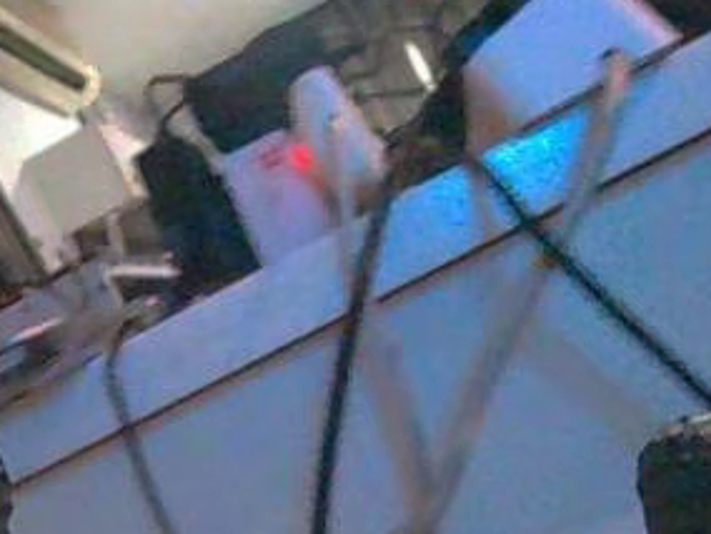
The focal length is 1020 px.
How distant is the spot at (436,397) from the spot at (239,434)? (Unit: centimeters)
~9.0 centimetres
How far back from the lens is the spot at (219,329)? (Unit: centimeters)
Roughly 45.4 centimetres from the viewpoint.
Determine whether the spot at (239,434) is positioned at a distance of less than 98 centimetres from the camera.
yes
